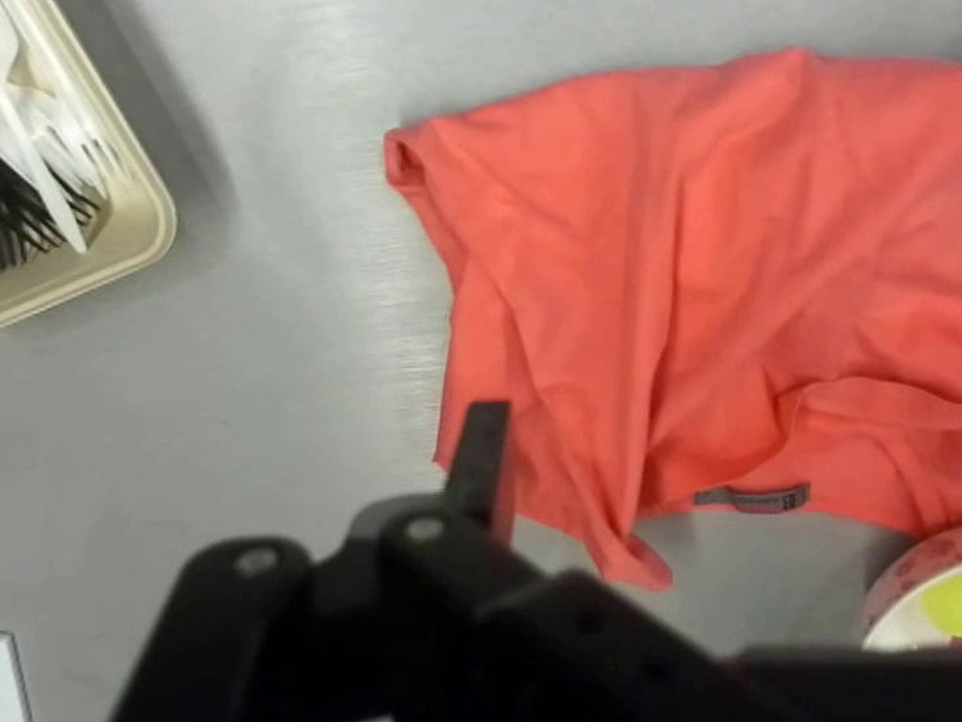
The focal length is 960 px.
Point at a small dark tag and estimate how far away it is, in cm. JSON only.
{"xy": [751, 497], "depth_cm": 54.1}
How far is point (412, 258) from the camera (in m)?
0.51
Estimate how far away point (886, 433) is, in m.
0.52
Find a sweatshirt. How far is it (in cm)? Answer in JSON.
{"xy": [789, 228], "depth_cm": 43.2}
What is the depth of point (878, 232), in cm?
41.5
